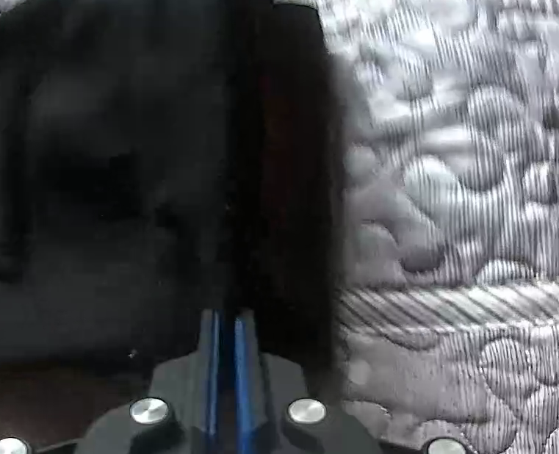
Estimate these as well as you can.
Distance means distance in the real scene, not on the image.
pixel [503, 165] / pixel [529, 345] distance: 6.6cm
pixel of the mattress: [555, 65]
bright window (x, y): not in view
